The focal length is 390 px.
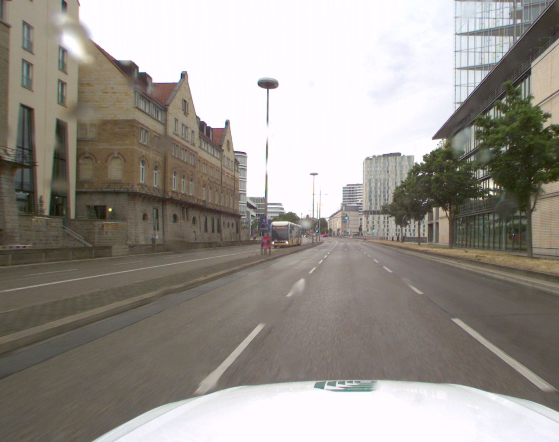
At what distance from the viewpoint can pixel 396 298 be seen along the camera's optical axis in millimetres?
9085

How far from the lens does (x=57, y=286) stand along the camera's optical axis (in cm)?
1348

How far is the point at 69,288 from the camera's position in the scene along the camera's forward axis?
41.5 ft

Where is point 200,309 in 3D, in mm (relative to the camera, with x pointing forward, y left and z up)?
(8717, 1627, -1892)

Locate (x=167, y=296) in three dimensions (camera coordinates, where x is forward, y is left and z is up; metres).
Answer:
(10.61, 2.79, -1.94)

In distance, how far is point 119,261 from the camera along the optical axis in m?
29.9

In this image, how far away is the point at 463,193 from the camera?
32739 mm

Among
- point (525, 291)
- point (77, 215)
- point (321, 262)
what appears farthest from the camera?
point (77, 215)

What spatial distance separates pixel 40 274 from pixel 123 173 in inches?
937

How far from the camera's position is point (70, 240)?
34831 mm

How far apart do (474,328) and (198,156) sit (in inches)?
2098

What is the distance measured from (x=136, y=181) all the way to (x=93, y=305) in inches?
1376

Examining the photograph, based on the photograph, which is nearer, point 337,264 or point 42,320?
point 42,320

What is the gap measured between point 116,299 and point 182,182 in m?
43.4

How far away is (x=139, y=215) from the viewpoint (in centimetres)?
4118

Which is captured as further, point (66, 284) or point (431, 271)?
point (431, 271)

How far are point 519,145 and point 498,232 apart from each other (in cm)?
2616

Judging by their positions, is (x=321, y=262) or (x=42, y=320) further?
(x=321, y=262)

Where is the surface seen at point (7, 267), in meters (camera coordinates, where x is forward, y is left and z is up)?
(21.32, 13.00, -2.29)

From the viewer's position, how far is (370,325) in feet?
20.9

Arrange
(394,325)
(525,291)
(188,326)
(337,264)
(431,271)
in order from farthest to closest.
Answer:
(337,264), (431,271), (525,291), (188,326), (394,325)

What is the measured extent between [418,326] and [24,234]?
2921cm

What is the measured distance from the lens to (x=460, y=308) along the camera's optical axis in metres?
7.56
